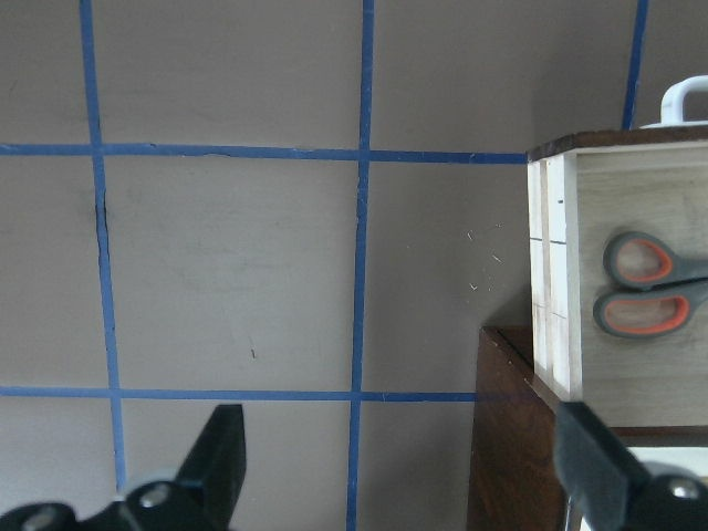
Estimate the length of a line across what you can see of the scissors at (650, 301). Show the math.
True span ~ 7.1 cm
Endpoints: (643, 338), (662, 242)
Apparent span = sqrt((662 - 643)**2 + (338 - 242)**2) = 98 px
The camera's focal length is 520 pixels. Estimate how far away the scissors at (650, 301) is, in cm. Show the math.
Distance = focal length * true span / apparent span = 520 * 7.1 / 98 = 37.7 cm
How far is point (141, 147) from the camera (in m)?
0.46
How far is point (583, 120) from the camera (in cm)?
46.4
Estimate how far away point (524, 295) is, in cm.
50.2
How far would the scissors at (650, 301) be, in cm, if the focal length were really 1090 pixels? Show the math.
Distance = focal length * true span / apparent span = 1090 * 7.1 / 98 = 79.0 cm
